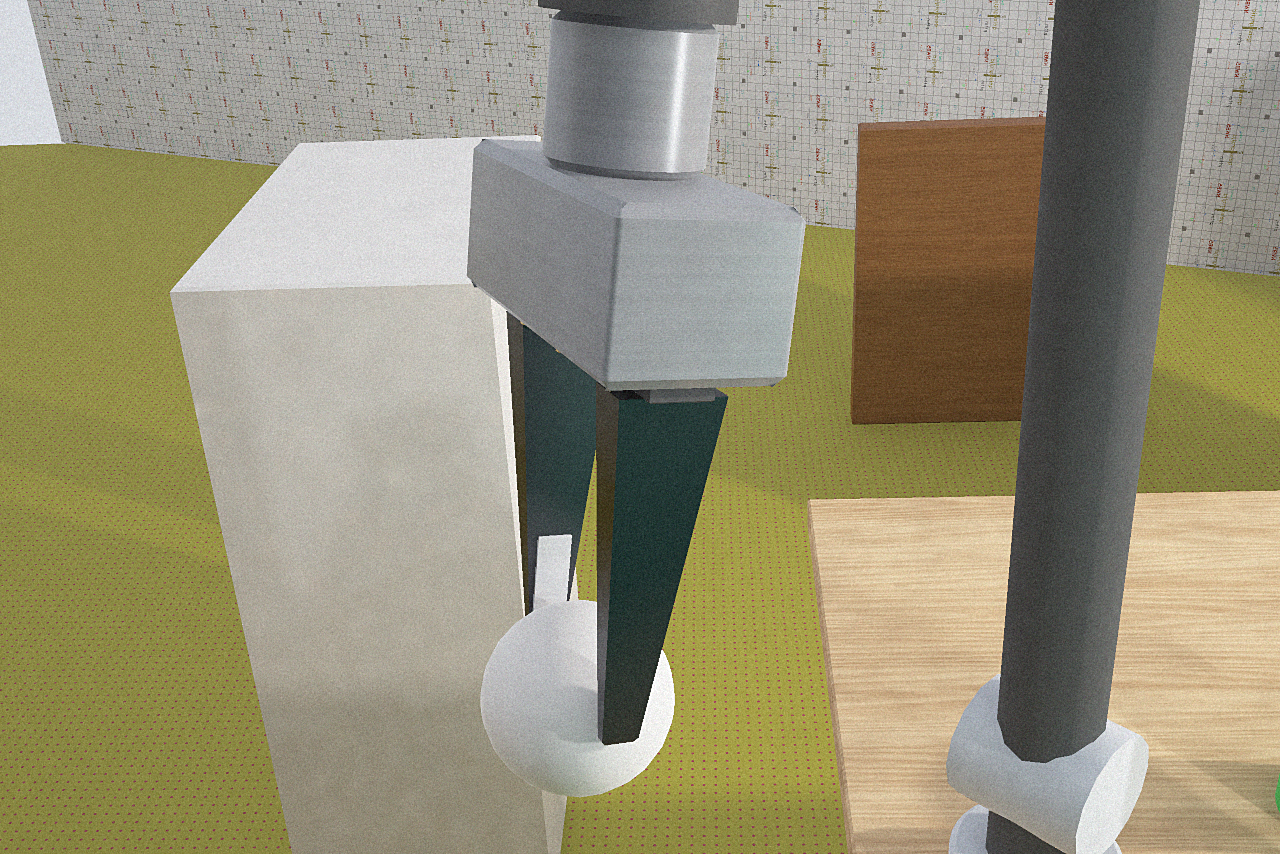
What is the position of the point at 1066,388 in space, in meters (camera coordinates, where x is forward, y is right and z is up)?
(0.661, 0.201, 0.018)

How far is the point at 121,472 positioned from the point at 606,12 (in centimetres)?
277.4

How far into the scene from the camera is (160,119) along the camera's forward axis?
16.290 ft

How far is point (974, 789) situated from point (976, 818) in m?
0.069

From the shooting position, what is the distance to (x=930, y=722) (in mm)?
992

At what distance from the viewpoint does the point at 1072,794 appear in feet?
2.469

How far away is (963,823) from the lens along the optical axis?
2.807ft

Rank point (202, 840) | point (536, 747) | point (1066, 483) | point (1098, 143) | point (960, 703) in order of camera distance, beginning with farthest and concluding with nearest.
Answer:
point (202, 840) > point (960, 703) > point (1066, 483) > point (1098, 143) > point (536, 747)

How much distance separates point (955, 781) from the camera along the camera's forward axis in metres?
0.810

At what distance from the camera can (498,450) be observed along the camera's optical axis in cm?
151.2

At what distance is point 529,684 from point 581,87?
7.48 inches

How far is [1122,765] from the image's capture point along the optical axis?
0.769 metres

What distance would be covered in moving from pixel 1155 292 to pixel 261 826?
167.9 cm

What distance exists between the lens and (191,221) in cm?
435.3

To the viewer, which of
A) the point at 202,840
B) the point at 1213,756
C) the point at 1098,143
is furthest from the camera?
the point at 202,840

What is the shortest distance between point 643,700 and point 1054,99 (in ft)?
1.107

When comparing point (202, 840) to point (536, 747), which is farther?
point (202, 840)

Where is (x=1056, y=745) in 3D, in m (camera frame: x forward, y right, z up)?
(0.759, 0.225, -0.172)

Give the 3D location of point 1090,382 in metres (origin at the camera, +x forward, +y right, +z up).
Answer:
(0.654, 0.210, 0.021)

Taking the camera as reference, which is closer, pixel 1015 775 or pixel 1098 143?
pixel 1098 143

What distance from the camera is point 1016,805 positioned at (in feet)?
2.551

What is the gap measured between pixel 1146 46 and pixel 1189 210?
3.271m
